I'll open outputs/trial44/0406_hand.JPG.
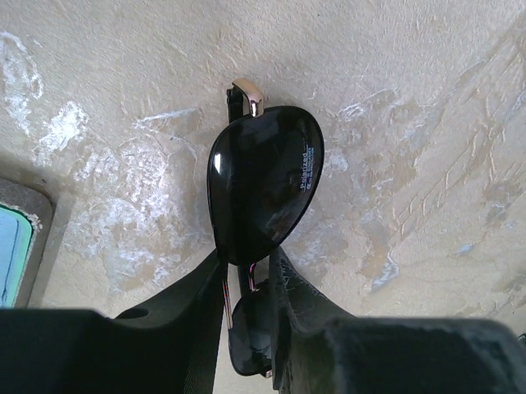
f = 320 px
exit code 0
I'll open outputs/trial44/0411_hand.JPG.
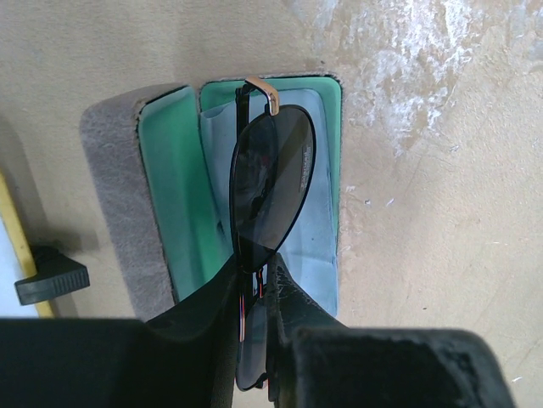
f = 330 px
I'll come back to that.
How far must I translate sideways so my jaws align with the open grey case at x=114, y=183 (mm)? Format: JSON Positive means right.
{"right_mm": -37}
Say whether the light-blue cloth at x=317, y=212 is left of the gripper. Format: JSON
{"answer": false}
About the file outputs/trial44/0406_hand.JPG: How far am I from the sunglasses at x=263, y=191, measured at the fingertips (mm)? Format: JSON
{"answer_mm": 39}
